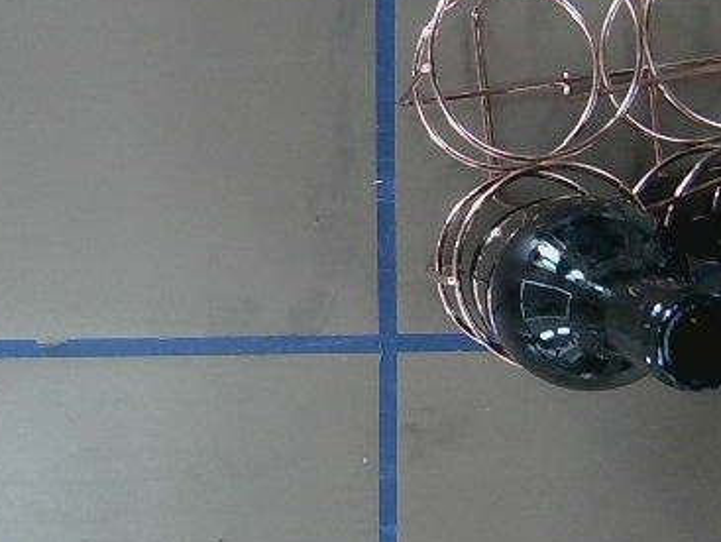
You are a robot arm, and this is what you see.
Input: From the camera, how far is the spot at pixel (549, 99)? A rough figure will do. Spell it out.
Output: forty-eight centimetres
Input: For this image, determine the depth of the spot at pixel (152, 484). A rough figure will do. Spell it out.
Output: forty-nine centimetres
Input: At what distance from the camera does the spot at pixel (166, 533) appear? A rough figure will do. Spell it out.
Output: forty-nine centimetres
